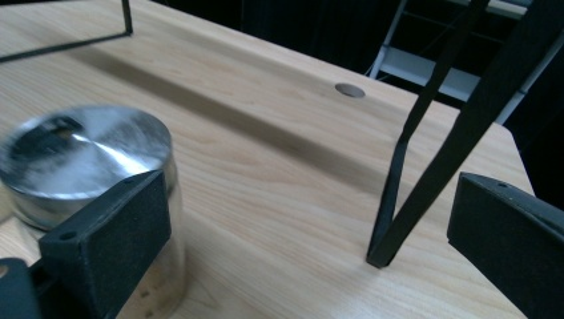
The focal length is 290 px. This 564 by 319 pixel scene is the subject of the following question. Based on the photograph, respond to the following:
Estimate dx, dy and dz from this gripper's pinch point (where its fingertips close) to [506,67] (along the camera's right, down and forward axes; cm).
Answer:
(8.5, -4.5, 0.7)

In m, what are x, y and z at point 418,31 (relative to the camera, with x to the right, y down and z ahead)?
(0.782, -0.733, 1.642)

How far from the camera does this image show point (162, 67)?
1.308ft

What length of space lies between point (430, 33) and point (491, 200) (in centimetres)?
188.6

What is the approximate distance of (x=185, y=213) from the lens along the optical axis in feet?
0.712

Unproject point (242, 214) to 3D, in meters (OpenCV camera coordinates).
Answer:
(-0.030, 0.043, 0.226)

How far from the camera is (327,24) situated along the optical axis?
1968 mm

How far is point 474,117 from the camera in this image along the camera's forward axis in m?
0.132

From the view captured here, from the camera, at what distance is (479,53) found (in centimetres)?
156.3

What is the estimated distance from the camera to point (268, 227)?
220 mm

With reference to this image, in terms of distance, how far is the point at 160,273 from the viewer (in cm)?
11.9

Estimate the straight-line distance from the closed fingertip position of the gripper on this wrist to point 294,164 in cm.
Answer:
17.4

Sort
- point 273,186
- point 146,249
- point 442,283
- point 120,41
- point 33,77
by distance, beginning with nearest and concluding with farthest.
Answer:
point 146,249, point 442,283, point 273,186, point 33,77, point 120,41

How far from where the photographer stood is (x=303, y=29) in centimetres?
206.3

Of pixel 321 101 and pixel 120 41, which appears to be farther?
pixel 120 41

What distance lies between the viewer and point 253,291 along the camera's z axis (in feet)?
0.591

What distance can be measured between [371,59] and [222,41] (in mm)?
1657

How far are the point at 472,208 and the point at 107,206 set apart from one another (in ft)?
0.309

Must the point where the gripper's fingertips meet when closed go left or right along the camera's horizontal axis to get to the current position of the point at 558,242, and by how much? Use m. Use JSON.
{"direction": "right", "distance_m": 0.048}

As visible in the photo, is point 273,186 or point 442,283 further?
point 273,186

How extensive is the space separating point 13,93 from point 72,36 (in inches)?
6.92

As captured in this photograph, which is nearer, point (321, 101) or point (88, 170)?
point (88, 170)

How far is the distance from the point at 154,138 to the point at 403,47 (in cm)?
191.4

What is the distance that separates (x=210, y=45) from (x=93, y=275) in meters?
0.493

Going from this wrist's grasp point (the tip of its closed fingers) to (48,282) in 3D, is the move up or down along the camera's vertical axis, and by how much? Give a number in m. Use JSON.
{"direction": "down", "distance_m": 0.016}

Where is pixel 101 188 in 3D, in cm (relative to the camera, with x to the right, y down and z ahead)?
(-5.6, 0.9, 8.9)

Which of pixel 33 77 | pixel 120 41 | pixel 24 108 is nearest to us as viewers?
pixel 24 108
